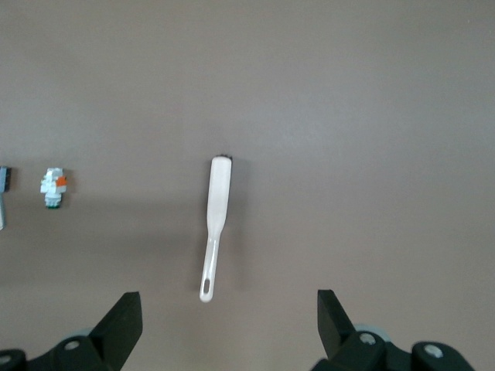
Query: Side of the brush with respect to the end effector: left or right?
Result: left
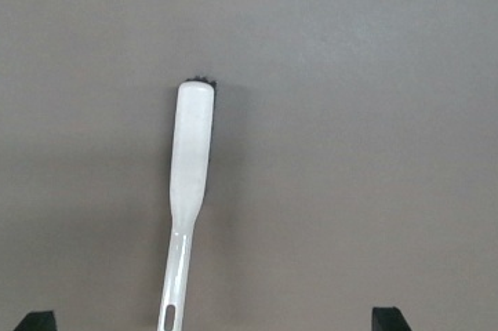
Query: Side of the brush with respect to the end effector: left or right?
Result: left
